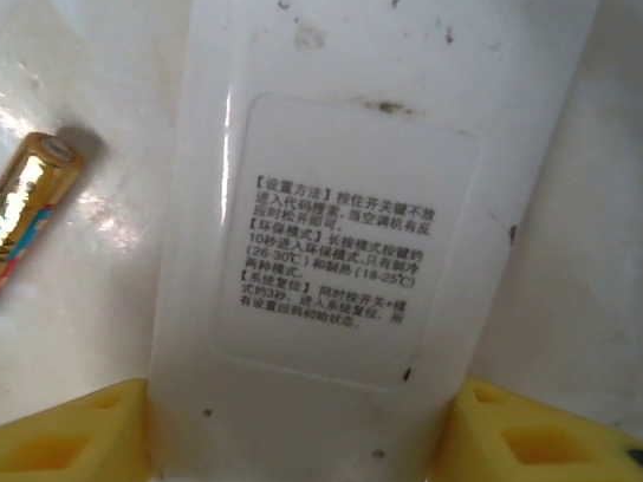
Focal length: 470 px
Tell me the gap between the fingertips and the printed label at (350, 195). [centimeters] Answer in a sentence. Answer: The distance from the fingertips to the printed label at (350, 195) is 4.8 centimetres.
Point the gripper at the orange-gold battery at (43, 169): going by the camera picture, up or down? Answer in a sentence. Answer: In my own camera frame, to point at the orange-gold battery at (43, 169) I have to go up.
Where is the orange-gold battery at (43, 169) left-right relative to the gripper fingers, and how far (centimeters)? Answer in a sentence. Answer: Laterally, the orange-gold battery at (43, 169) lies away from the gripper tips by 4.2 centimetres left.
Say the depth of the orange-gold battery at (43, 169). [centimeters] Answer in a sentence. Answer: Looking through the camera, the orange-gold battery at (43, 169) is about 7.9 centimetres away.
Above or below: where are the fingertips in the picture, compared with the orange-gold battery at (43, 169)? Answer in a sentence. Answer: The fingertips appear below the orange-gold battery at (43, 169) in the picture.
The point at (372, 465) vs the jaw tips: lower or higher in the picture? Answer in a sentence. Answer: The point at (372, 465) is lower in the picture.
